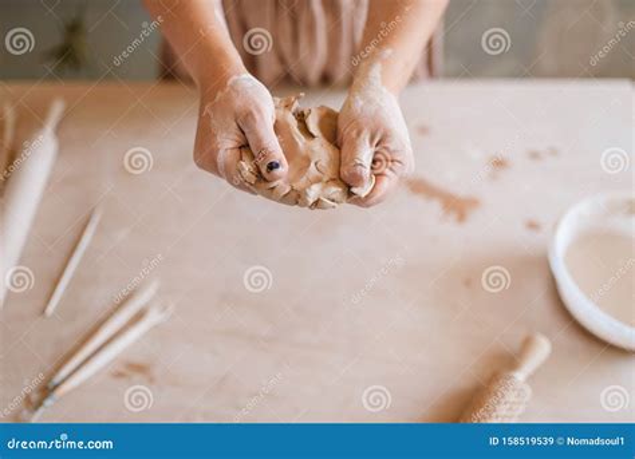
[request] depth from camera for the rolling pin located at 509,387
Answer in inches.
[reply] 38
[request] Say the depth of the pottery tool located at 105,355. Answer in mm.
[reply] 994
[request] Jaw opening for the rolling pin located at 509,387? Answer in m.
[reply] 0.04
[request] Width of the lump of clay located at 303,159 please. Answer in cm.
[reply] 10
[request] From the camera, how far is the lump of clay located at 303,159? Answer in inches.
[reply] 36
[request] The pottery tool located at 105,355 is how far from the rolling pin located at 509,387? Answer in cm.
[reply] 39
